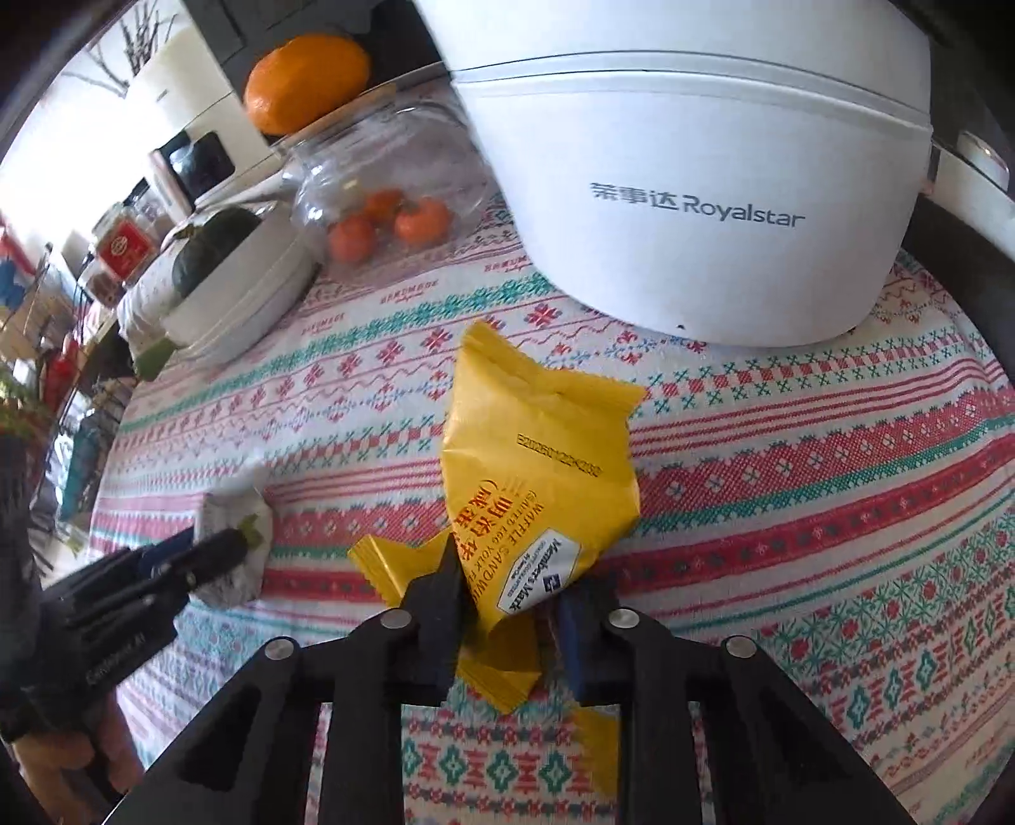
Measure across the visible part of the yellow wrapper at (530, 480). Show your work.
Real span ≈ 4.8 cm
Endpoints: (442, 477), (636, 484)
Apparent span = sqrt((636 - 442)^2 + (484 - 477)^2) = 194 px
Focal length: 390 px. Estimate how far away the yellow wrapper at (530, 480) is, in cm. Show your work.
Depth = focal length * real span / apparent span = 390 * 4.8 / 194 = 9.6 cm
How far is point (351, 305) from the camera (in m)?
0.240
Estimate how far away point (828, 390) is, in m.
0.122
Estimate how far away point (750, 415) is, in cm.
13.0
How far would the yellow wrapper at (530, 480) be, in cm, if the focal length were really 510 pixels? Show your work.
Depth = focal length * real span / apparent span = 510 * 4.8 / 194 = 12.6 cm
